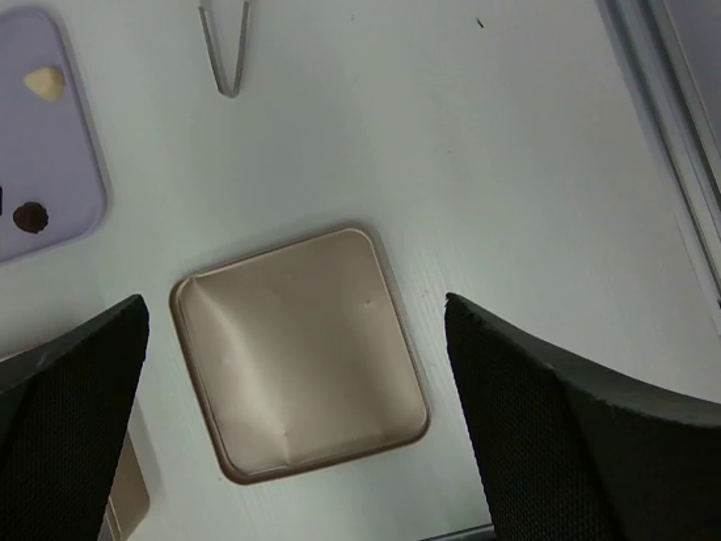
Input: need to line the fingers up with the box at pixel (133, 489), which way, left or right?
Output: left
Input: What is the distance that the fingertips are from the purple tray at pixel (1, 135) (m)? No need to be exact. Digits only.
Output: 0.44
Input: Along the approach direction, how far must the gripper still advance to reach the box (m)? No need to be exact. Digits only.
Output: 0.03
